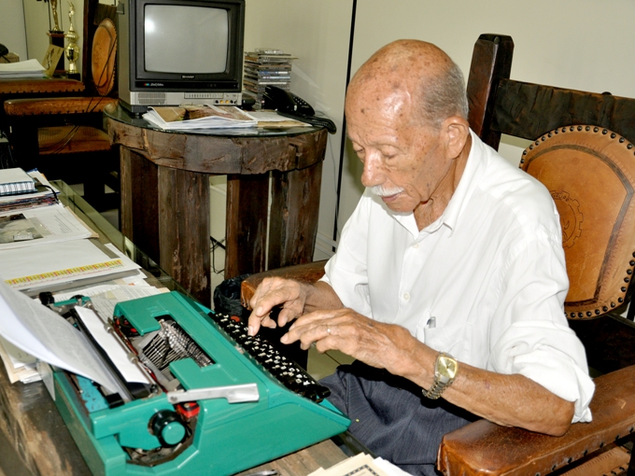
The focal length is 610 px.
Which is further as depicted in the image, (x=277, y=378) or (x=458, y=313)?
(x=458, y=313)

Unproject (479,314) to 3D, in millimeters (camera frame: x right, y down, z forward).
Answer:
(332, 156, 1259)

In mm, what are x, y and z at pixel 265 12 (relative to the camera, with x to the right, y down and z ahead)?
(-300, -1303, 3526)

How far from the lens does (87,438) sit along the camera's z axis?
0.84 meters

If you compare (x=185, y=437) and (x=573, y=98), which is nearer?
(x=185, y=437)

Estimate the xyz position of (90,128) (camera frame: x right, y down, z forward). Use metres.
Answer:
(-1.42, -0.68, 3.78)

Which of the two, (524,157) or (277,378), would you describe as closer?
(277,378)

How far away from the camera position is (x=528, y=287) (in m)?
1.11

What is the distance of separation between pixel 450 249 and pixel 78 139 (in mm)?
2954

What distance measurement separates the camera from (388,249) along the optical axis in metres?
1.51

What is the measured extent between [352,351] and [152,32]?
1.90 meters

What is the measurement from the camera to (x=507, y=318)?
1.15 m

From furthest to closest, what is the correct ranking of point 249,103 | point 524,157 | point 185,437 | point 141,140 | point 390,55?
point 249,103, point 141,140, point 524,157, point 390,55, point 185,437

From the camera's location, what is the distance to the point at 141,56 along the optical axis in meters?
2.45

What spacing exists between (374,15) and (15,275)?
198 cm

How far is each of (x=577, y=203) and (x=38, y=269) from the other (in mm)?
1190

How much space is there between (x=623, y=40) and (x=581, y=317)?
1.00 metres

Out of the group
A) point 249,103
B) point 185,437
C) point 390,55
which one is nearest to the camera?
point 185,437

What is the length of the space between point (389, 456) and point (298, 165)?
1394mm

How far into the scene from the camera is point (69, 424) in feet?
3.03

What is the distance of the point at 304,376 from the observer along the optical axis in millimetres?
987

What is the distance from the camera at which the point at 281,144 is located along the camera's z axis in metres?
2.36

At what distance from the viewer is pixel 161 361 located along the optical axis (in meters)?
1.01
